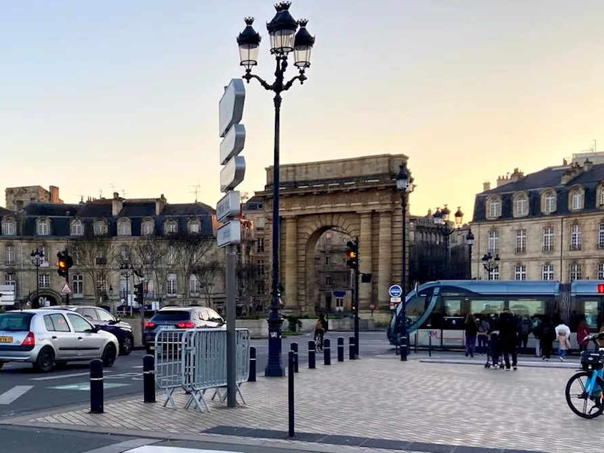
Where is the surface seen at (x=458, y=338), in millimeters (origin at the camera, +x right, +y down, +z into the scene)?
(6511, 4636, 29761)

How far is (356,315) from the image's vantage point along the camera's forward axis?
25606 millimetres

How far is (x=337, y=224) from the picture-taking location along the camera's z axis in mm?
57387

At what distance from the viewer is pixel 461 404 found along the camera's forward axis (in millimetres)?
12358

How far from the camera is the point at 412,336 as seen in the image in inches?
1195

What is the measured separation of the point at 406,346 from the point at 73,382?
11.9 m

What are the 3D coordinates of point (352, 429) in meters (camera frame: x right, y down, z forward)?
(0.67, 2.73, 9.60)

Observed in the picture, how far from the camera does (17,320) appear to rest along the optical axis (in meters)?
16.2

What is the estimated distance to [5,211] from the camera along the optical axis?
7664 centimetres

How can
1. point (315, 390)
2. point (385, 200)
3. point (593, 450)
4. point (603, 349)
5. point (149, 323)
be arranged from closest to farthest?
point (593, 450) → point (603, 349) → point (315, 390) → point (149, 323) → point (385, 200)

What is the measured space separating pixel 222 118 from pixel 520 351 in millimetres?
21886

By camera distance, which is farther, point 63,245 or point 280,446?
point 63,245

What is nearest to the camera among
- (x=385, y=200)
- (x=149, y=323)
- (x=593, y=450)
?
(x=593, y=450)

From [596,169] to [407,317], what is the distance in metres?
41.3

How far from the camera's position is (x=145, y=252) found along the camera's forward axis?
70862 mm

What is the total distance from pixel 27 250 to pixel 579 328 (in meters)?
65.4

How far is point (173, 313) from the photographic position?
78.6 ft

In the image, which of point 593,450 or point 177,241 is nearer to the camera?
point 593,450

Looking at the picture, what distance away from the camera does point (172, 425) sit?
9.72 metres

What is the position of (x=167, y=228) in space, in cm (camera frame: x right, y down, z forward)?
(-1466, 26, 7762)

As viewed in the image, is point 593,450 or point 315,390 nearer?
point 593,450

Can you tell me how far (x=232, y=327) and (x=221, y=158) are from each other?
267 centimetres

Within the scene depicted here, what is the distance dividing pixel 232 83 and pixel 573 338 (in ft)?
74.5
